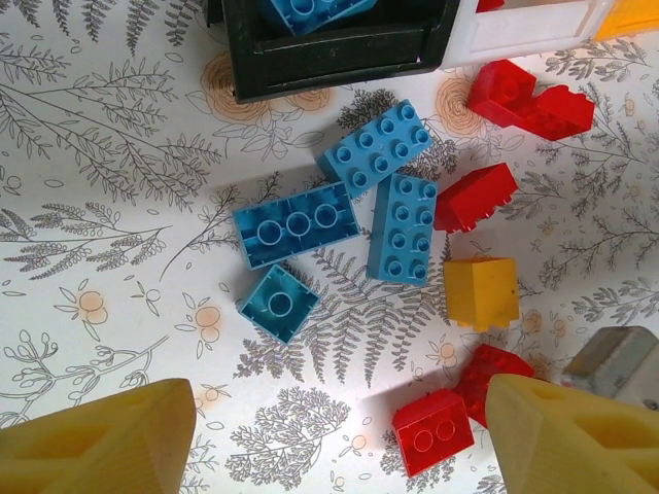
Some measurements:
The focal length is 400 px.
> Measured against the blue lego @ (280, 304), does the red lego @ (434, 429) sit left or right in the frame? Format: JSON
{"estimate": "right"}
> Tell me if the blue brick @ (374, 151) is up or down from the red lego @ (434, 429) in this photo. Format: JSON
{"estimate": "up"}
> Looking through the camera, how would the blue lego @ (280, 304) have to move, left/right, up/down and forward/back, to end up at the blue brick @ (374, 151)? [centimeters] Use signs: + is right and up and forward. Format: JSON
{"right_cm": 5.2, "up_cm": 8.5, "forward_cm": 1.5}
